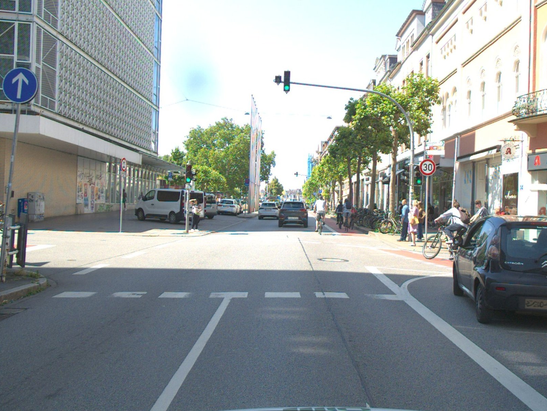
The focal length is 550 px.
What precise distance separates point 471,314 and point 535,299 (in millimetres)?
1132

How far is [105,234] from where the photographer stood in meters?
23.6

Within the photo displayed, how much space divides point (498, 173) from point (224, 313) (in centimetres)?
2330

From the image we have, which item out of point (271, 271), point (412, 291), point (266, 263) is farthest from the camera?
point (266, 263)

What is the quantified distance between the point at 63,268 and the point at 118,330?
6390 mm

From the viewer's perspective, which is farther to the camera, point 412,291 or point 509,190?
point 509,190

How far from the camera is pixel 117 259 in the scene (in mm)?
14346

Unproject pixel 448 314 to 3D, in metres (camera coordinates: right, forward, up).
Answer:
(2.51, 7.84, -1.49)

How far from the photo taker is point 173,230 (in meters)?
27.7

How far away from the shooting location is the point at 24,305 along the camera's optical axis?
8483 mm

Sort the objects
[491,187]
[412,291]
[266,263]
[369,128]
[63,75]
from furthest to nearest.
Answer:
1. [369,128]
2. [63,75]
3. [491,187]
4. [266,263]
5. [412,291]

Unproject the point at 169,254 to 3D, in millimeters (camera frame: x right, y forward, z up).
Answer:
(-2876, 15493, -1308)

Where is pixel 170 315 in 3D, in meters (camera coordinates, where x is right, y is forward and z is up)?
(-1.42, 7.71, -1.45)

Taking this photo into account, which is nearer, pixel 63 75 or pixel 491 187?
pixel 491 187

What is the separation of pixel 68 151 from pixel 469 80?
24581 mm

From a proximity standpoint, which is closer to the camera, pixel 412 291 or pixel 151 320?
pixel 151 320

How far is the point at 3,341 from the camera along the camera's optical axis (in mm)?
6357

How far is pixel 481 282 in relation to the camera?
7851mm

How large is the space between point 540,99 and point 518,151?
101 inches

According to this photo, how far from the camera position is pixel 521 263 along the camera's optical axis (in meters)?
7.13

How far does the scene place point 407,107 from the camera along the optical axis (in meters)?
25.7

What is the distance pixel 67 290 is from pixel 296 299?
4.03m

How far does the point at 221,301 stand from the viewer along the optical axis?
28.6ft
